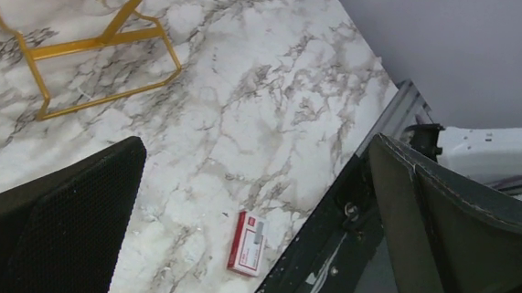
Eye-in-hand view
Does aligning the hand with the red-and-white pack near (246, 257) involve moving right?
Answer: No
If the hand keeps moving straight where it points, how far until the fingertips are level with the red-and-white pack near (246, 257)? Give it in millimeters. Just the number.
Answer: 70
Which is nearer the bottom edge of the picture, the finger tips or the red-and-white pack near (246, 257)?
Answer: The red-and-white pack near (246, 257)
